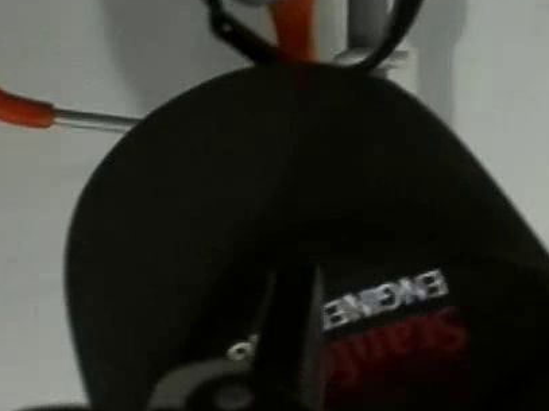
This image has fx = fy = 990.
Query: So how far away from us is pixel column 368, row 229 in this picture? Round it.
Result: Close to 31 centimeters.
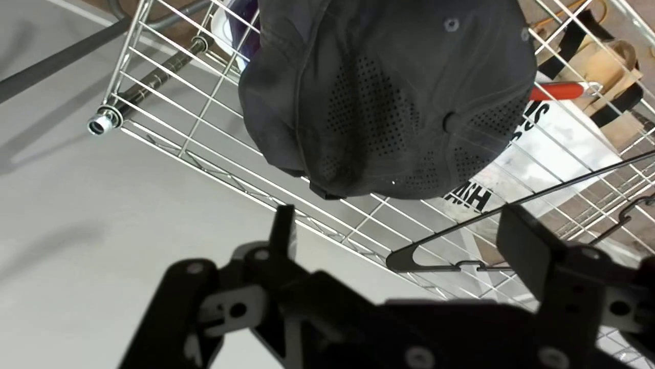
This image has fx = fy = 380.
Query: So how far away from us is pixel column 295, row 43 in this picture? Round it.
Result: Close to 27 centimeters.
